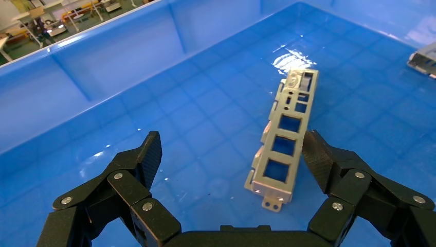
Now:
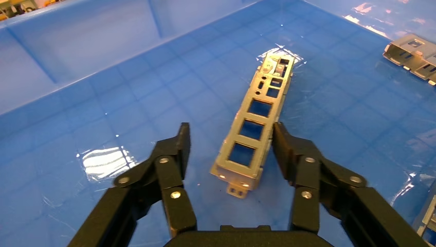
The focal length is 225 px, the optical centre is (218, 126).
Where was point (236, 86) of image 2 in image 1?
[261, 99]
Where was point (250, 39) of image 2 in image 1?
[271, 51]
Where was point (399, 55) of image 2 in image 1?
[424, 63]
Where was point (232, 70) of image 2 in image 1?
[256, 83]
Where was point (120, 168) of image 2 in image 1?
hidden
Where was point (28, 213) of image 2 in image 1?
hidden
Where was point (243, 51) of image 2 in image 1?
[265, 63]
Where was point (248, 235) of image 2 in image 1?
on the gripper
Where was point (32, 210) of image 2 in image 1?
hidden
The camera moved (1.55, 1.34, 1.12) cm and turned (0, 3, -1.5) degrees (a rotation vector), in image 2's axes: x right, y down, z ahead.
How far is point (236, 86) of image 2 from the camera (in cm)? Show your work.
Same point in image 1: (261, 99)
Lens distortion: small
Without the rotation = (261, 99) rotated by (0, -3, 1.5) degrees = (250, 100)
Parallax in x = 250 − 236 = 14 px
Pixels from centre = 250 − 218 = 32 px
Depth = (focal length × move right − pixels from centre × move ahead) / parallax = (225 × 1.55 − 32 × 1.12) / 14 = (348.75 − 35.84) / 14 = 312.91 / 14 = 22.4 cm
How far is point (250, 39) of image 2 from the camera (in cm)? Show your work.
Same point in image 1: (271, 51)
Lens distortion: small
Without the rotation = (271, 51) rotated by (0, -3, 1.5) degrees = (261, 53)
Parallax in y = 53 − 39 = 14 px
Pixels from centre = 53 − 126 = -73 px
Depth = (focal length × move down − pixels from centre × move ahead) / parallax = (225 × 1.34 − (-73) × 1.12) / 14 = (301.5 − (-81.76)) / 14 = 383.26 / 14 = 27.4 cm
